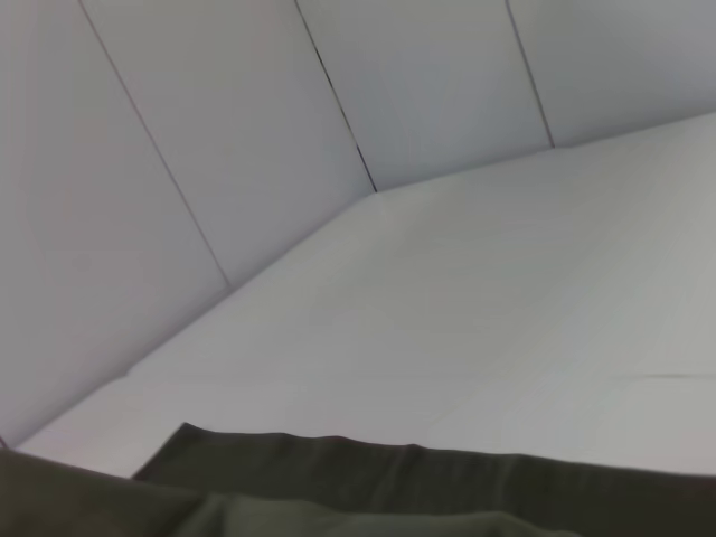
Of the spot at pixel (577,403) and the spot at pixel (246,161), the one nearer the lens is the spot at pixel (577,403).
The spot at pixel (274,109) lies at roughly 45.1 inches from the camera.
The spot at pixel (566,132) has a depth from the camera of 39.6 inches.
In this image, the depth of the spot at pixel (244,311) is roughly 37.1 inches.
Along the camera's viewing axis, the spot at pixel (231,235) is 42.2 inches out.
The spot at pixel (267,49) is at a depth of 44.9 inches.
